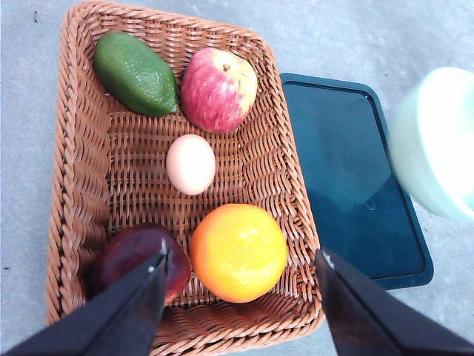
[request] Using a camera-centered coordinate system with x right, y forward, z up, where is the red apple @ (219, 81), in mm?
[reply] [-23, 292, 83]
[request] What is the 3D position of the green avocado relative to the camera, given as x, y, z in mm with axes x right, y forward, z up?
[reply] [-97, 288, 90]
[request] how far is the egg from the camera along each axis (x right, y forward, z up)? give three numbers in mm.
[reply] [-48, 287, 17]
